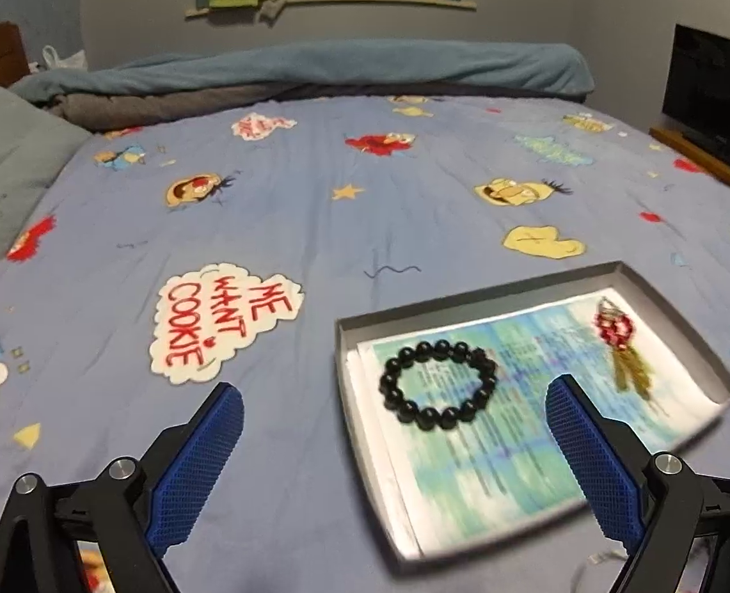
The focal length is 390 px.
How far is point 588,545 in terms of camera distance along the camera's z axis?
0.592ft

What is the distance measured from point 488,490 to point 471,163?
0.540 metres

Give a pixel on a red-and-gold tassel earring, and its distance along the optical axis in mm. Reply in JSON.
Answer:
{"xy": [620, 350], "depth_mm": 298}

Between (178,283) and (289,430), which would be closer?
(289,430)

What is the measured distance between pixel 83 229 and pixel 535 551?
0.655 metres

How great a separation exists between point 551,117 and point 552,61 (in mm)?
315

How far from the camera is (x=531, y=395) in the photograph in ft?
0.912

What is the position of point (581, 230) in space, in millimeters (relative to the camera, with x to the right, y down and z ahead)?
(281, -84, 452)

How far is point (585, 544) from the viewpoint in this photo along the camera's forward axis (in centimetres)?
18.2

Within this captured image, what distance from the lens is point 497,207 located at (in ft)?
1.651

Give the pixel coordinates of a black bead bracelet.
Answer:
(438, 383)

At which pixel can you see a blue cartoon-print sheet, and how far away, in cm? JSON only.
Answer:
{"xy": [333, 212], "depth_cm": 50.3}

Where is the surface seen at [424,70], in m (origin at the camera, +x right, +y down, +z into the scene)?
(0.160, -0.642, 0.979)

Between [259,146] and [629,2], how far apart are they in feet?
6.773

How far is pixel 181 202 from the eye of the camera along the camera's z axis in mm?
540

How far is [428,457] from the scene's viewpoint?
24.7cm

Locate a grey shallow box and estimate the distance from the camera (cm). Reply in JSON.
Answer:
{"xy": [684, 324], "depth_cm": 27.0}

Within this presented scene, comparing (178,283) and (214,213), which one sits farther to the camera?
(214,213)

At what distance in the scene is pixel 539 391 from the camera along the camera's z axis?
0.280 m

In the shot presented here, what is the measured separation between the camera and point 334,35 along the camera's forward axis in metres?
1.823
